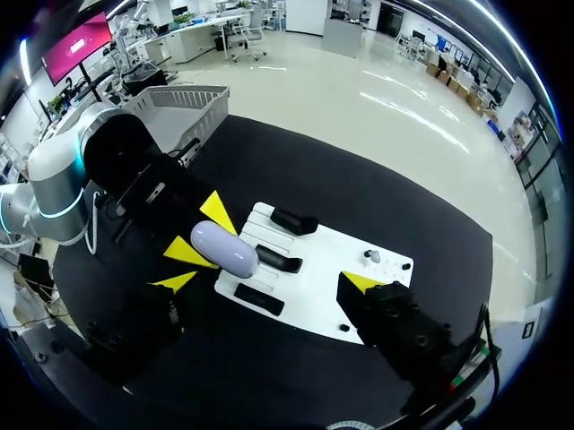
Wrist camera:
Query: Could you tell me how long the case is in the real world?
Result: 5.0cm
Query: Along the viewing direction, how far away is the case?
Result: 11.2cm
